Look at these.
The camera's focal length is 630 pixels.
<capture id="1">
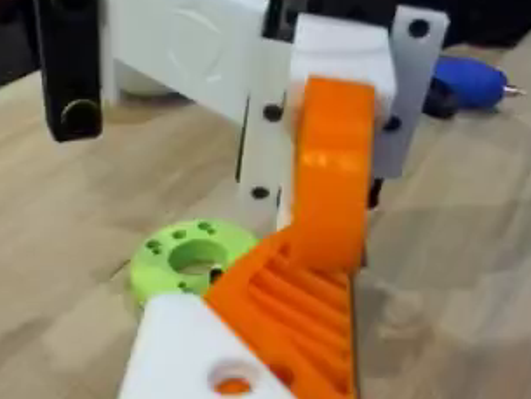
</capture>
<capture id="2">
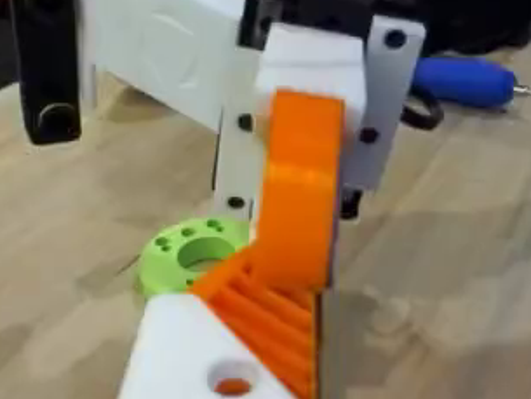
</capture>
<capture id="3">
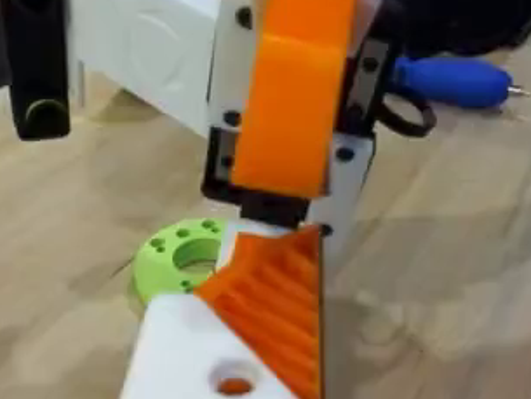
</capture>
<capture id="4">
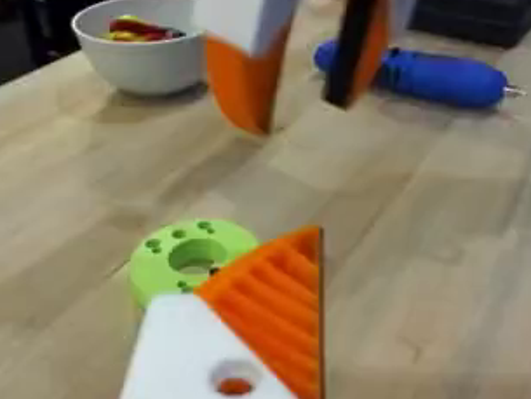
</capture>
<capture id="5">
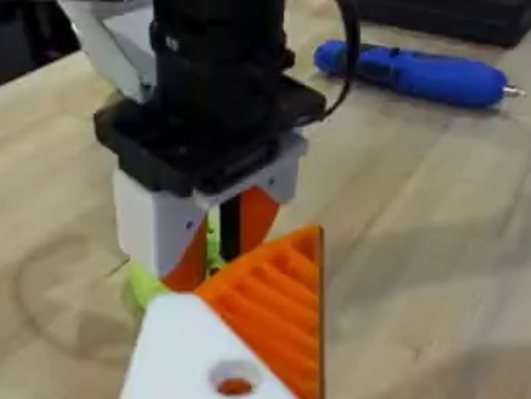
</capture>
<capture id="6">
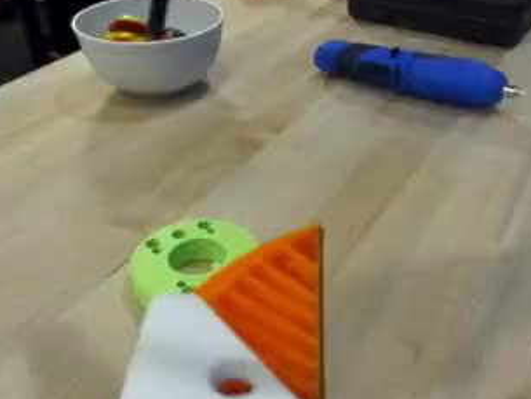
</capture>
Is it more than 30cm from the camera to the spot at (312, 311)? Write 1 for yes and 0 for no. 0
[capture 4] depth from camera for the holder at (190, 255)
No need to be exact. In camera coordinates, the holder at (190, 255) has a depth of 44cm.
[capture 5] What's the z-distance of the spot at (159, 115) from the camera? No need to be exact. The camera is separated from the spot at (159, 115) by 30cm.
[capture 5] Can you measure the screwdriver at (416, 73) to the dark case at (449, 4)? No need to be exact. As the crow flies, the screwdriver at (416, 73) to the dark case at (449, 4) is 19cm.
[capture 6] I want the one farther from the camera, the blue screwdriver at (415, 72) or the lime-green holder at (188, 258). Of the blue screwdriver at (415, 72) and the lime-green holder at (188, 258), the one sitting further away is the blue screwdriver.
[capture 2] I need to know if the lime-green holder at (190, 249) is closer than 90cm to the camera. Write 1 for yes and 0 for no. 1
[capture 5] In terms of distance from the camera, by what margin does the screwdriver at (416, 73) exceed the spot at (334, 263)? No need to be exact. Depth-wise, the screwdriver at (416, 73) exceeds the spot at (334, 263) by 19cm.
